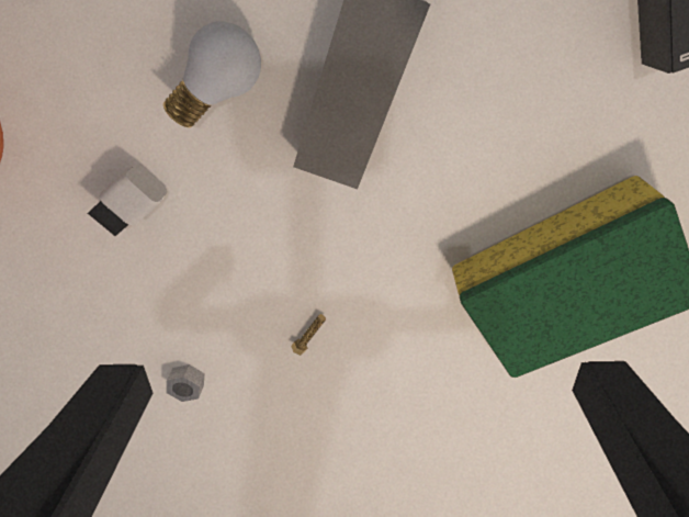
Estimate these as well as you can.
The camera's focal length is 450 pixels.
### Along the direction of approach, how far does point (144, 465) lie ahead of the tips?
a: 0.080 m b: 0.125 m
b: 0.125 m

### Estimate the straight-line distance from the gripper tips to the sponge seen at (580, 278).
a: 0.064 m b: 0.274 m c: 0.133 m d: 0.565 m
c: 0.133 m

### Must the end effector translate rightward to align with the plug?
a: Yes b: No
b: No

